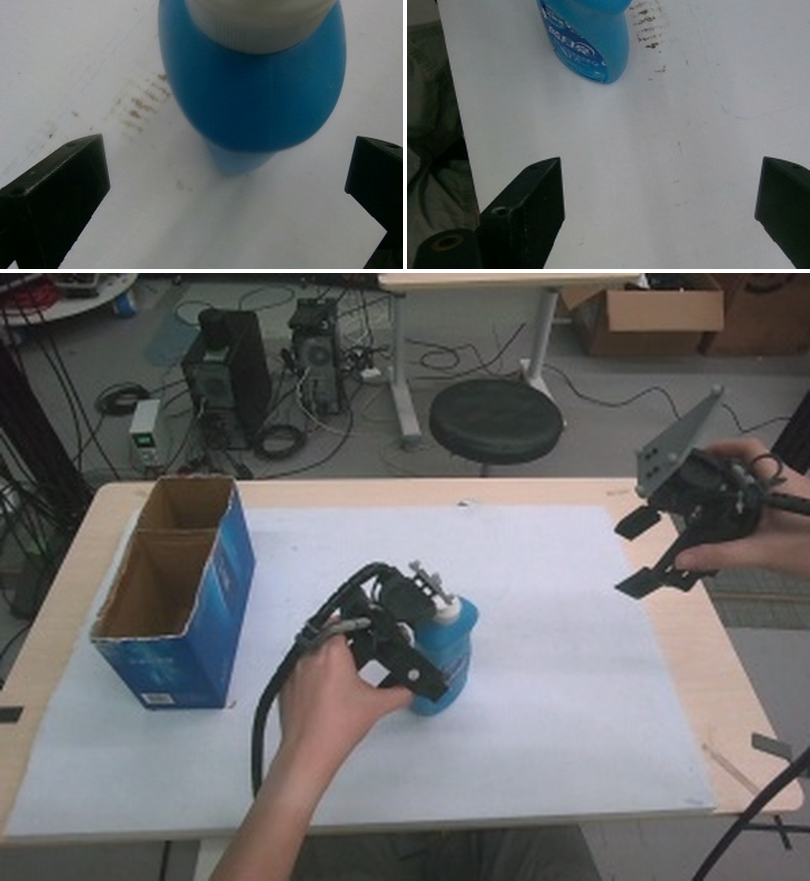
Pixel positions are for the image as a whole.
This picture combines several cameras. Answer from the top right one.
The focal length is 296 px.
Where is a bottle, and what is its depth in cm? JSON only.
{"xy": [583, 31], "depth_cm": 24.9}
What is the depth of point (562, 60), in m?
0.34
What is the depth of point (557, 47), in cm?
30.6
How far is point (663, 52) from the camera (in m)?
0.36
